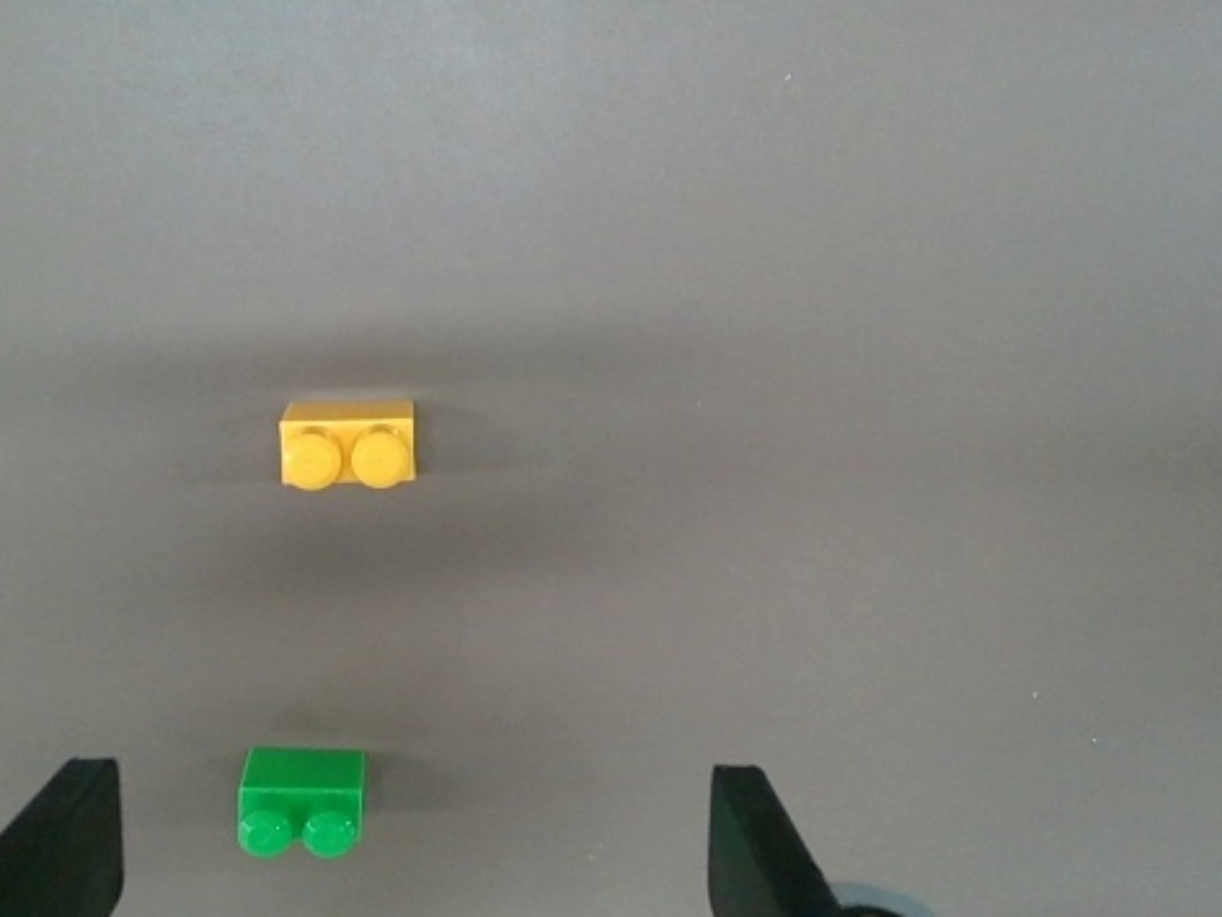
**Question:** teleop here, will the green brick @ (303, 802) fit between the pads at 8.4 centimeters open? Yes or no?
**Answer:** yes

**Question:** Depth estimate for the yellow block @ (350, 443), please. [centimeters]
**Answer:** about 46.8 centimeters

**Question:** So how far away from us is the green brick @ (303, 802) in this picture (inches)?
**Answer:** about 20.1 inches

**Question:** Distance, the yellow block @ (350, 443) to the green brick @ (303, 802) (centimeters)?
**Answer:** about 19.2 centimeters

